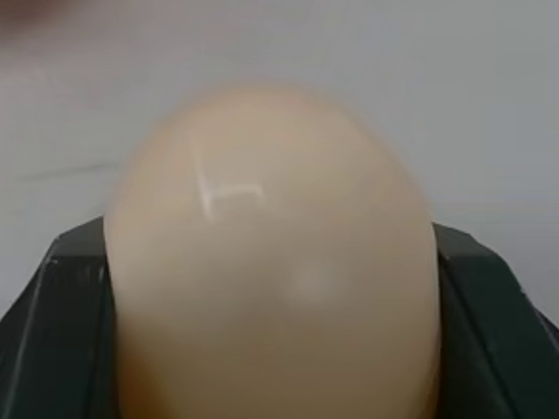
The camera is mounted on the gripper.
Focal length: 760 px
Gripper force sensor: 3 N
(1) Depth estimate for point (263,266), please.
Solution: Around 71 millimeters.
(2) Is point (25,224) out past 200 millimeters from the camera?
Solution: No.
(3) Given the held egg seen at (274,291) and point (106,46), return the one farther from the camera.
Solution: Point (106,46) is more distant.
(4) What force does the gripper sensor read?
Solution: The gripper force sensor reads 3 N.
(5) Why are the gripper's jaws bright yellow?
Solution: They aren't; they're dark.
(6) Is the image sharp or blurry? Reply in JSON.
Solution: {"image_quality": "blurry"}
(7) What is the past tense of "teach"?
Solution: Taught.
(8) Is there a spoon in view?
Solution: No, there's no spoon.
